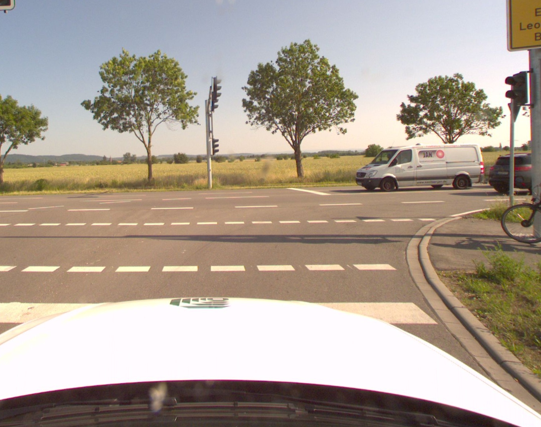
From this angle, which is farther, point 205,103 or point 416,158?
point 205,103

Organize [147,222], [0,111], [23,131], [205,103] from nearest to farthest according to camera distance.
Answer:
[147,222] < [205,103] < [0,111] < [23,131]

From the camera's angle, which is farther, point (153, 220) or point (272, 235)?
point (153, 220)

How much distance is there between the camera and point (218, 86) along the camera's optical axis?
18116 millimetres

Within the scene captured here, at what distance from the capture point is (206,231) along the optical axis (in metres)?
8.04

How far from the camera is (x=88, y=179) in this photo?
35532mm

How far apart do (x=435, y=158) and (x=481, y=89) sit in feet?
78.7

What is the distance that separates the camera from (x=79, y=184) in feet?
99.5

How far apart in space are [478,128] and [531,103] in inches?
326

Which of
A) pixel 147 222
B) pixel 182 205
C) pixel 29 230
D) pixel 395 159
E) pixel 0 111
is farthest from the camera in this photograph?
pixel 0 111

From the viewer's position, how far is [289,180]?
112 feet

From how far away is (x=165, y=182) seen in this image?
32.2 m

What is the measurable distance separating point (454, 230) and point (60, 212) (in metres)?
11.1

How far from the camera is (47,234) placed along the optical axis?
7.31 meters

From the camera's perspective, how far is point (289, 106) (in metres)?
34.1

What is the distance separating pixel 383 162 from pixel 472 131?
2004cm

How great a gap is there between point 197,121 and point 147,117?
197 inches

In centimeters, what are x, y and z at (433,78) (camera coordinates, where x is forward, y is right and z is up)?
(3758, 1536, 1313)

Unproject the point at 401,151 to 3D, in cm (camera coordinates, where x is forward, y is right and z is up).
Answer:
(1924, 620, 313)

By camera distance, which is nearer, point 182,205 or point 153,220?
point 153,220

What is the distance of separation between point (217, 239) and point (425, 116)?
1340 inches

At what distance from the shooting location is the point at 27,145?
32.3 metres

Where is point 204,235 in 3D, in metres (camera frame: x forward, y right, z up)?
(7.71, -1.45, -0.47)
